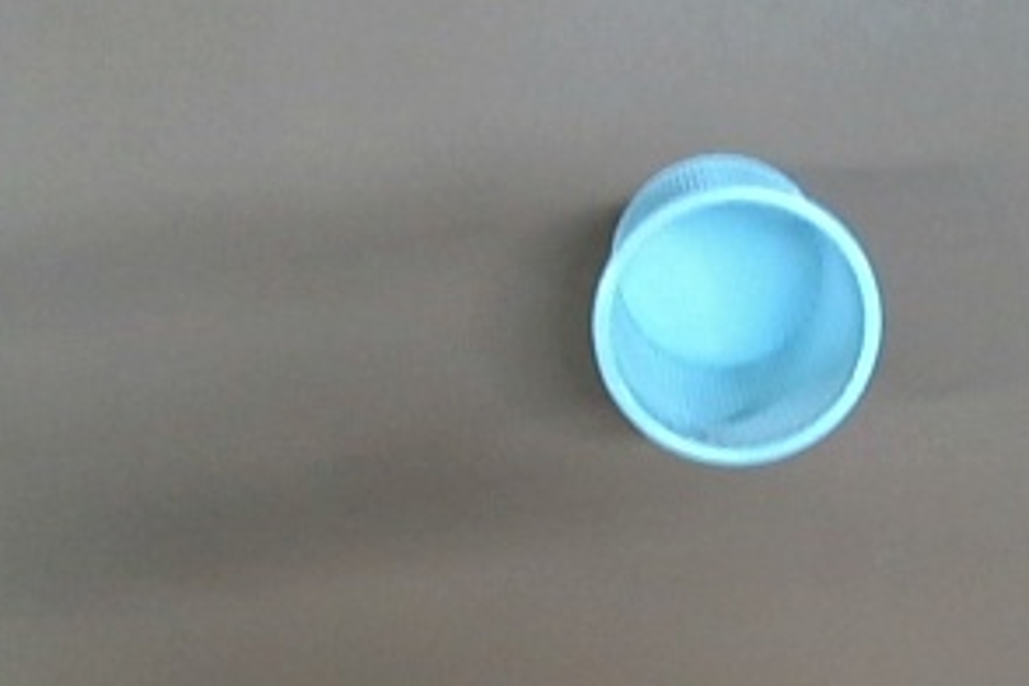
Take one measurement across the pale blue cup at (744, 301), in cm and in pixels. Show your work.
Real size ~ 9.3 cm
Opposite edges: (693, 456), (786, 177)
Size in pixels = sqrt((786 - 693)**2 + (456 - 177)**2) = 294 px
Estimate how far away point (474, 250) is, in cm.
51.5
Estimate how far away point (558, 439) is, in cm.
53.5
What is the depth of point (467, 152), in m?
0.51
